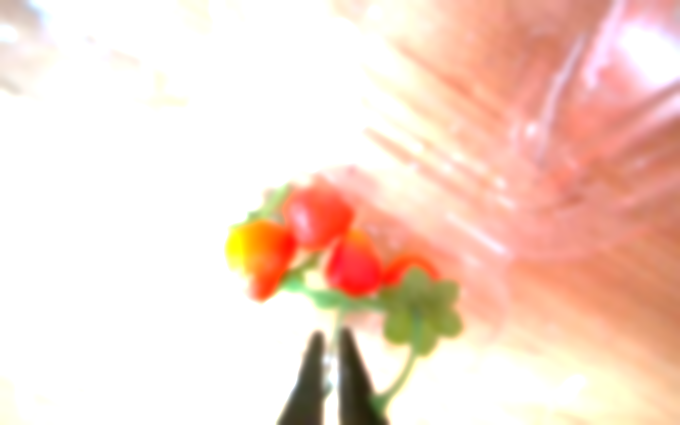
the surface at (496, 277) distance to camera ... 0.103 metres
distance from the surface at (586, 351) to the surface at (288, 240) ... 0.146 metres
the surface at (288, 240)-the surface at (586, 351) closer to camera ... The surface at (288, 240)
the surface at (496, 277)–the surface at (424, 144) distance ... 0.063 metres
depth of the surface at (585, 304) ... 0.105 metres
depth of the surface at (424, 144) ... 0.091 metres
